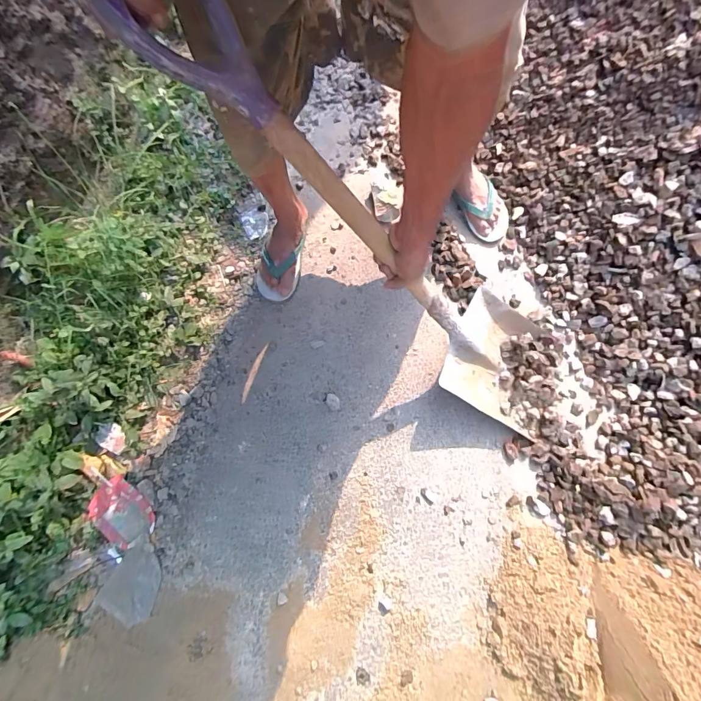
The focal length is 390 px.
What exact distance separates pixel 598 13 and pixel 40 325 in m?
1.429

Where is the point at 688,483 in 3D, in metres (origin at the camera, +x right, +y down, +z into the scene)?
(0.661, 0.260, 0.755)

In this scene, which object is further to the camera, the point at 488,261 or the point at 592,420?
the point at 488,261

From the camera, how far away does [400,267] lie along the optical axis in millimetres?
593

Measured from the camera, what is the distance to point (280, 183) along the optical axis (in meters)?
0.761

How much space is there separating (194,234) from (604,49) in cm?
105.2

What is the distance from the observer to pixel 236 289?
968 mm

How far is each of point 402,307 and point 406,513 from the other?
0.458 m

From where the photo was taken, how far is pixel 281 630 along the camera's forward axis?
727 millimetres

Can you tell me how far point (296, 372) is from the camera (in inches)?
34.53

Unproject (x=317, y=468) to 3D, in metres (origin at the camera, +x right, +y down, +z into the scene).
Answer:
(-0.070, 0.248, 0.813)

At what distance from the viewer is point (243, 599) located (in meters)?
0.745

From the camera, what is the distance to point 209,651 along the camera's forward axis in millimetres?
719

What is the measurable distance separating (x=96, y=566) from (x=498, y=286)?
106.5cm

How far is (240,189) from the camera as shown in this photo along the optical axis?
1.037 metres

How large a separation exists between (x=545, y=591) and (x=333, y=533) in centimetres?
41.9

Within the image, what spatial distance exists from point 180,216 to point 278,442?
629 millimetres

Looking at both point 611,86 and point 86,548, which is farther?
point 611,86

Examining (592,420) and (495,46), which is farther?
(592,420)

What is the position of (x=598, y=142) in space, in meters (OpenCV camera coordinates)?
(0.568, -0.476, 0.885)

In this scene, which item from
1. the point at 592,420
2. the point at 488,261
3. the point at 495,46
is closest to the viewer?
the point at 495,46

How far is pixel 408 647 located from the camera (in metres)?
0.726

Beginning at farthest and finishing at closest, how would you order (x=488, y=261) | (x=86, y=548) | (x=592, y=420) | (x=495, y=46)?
(x=488, y=261) > (x=592, y=420) > (x=86, y=548) > (x=495, y=46)
